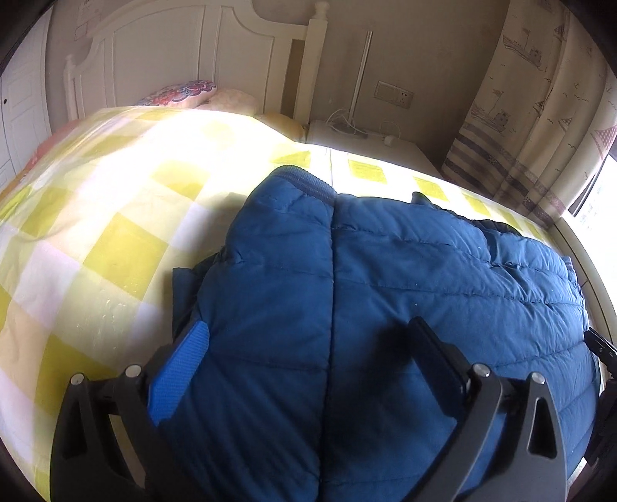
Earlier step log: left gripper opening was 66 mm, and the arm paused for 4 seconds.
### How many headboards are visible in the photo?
There is one headboard.

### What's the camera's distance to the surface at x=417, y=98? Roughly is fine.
81 cm from the camera.

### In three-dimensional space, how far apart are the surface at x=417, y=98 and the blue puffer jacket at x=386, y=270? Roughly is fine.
I get 108 cm.

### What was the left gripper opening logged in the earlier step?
66 mm

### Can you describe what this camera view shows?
A blue quilted garment is in front of a bed with a yellow and white checked cover, with black gripper parts at the lower edge of the view. Behind it are a white headboard, some pillows and a pale bedside surface with a thin upright object on it. A patterned curtain hangs by a bright window on the right.

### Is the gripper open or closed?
It looks open.

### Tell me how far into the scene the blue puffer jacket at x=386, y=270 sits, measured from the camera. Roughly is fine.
13 cm.

